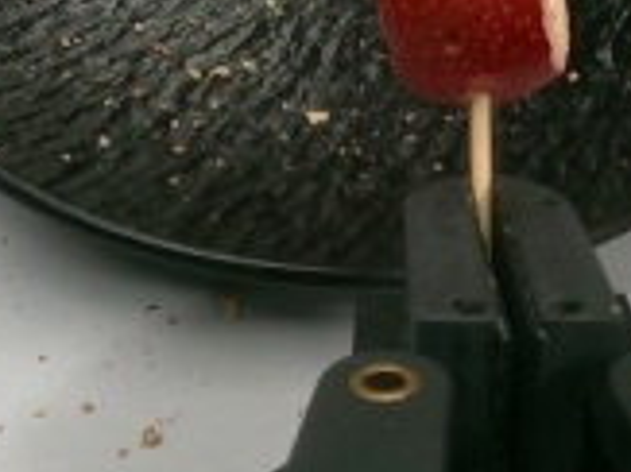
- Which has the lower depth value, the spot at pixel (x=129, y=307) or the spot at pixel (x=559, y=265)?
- The spot at pixel (x=559, y=265).
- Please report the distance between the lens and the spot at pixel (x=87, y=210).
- 5.7 inches.
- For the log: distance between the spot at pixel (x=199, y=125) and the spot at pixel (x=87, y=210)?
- 1.5 inches.
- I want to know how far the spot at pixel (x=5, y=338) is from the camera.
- 6.1 inches.
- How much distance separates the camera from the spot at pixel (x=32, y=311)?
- 6.3 inches.
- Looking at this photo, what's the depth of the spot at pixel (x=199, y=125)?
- 6.9 inches.
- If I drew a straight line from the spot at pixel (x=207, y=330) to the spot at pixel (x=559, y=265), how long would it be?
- 3.5 inches.
